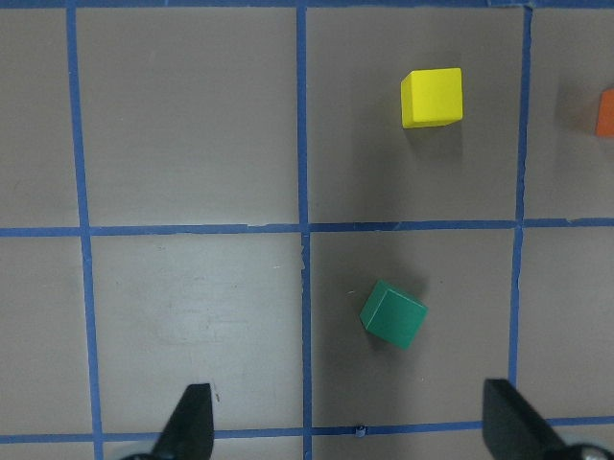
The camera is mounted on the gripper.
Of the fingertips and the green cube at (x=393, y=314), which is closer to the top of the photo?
the green cube at (x=393, y=314)
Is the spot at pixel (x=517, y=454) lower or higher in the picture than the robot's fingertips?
lower
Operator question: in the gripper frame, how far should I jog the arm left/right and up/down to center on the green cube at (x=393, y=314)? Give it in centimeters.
7.1 cm to the right / 6.1 cm down
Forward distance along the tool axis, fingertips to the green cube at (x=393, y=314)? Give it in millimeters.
291 mm
